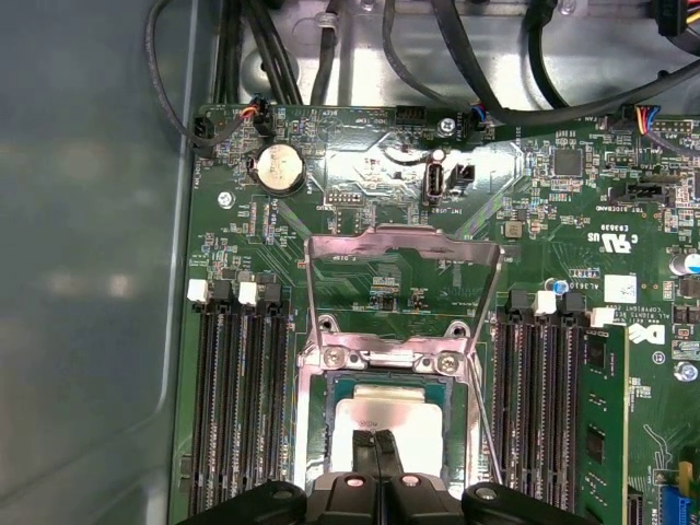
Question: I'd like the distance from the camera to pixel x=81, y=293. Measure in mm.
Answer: 126 millimeters.

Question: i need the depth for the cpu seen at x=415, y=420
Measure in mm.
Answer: 171 millimeters.

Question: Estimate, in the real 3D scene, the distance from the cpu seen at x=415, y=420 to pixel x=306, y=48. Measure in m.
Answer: 0.178 meters.

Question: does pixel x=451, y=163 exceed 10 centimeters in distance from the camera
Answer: Yes.

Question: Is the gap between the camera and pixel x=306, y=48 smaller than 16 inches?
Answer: Yes.

